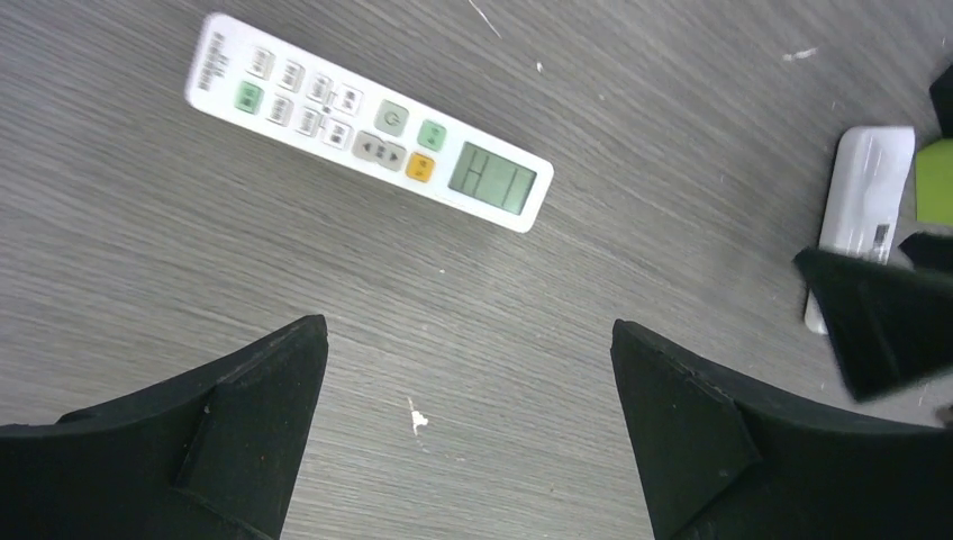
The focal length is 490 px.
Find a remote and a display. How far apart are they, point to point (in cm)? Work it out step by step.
Remote: at (263, 84), depth ≈ 17.9 cm
Display: at (488, 179), depth ≈ 21.7 cm
Gap in the image plane ≈ 8.9 cm
Depth gap = 21.7 - 17.9 = 3.8 cm
Distance = √(gap in the image plane² + depth gap²) = √(8.9² + 3.8²) = 9.7 cm
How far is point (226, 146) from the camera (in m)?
0.20
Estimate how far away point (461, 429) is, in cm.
27.0
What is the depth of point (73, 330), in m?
0.20
